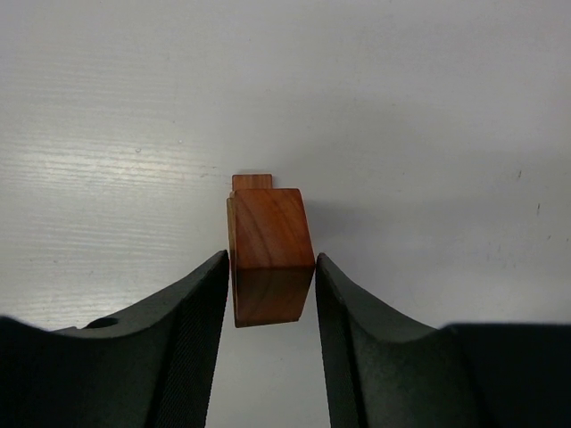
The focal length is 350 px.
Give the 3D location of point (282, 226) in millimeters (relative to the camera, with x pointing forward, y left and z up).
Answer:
(144, 1, -4)

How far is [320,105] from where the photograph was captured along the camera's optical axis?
0.280 metres

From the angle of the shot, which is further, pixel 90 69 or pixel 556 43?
pixel 556 43

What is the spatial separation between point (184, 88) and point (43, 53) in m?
0.102

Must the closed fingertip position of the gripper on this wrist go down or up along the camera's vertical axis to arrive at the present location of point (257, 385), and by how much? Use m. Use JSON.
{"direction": "down", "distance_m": 0.120}

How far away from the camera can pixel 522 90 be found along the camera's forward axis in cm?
30.3

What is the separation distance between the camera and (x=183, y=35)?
0.863 feet

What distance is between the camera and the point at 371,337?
0.062m

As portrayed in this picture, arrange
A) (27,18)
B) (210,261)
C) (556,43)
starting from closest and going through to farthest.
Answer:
(210,261) < (27,18) < (556,43)

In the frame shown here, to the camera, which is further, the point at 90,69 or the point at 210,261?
the point at 90,69

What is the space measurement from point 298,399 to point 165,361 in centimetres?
24.6

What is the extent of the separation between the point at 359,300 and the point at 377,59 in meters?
0.251

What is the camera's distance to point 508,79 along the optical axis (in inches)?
11.85

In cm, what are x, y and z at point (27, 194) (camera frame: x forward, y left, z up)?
(25.3, 18.8, 1.6)

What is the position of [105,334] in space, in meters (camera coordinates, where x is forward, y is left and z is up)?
(0.061, 0.032, -0.021)

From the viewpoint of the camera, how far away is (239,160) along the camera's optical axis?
0.273m

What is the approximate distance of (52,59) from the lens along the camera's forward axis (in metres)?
0.251

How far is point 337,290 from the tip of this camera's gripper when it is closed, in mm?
54

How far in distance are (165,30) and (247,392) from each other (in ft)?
0.953

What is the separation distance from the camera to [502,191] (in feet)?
1.002

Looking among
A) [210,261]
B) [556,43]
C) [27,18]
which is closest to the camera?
[210,261]

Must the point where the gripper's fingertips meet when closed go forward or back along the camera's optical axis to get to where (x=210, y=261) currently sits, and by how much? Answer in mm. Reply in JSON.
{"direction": "back", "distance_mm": 18}

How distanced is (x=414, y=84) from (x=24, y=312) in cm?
35.4

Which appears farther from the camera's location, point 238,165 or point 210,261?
point 238,165

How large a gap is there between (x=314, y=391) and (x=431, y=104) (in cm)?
26.0

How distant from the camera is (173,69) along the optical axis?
0.863 ft

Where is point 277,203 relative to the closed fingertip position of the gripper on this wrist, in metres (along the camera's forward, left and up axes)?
(0.002, -0.003, 0.023)
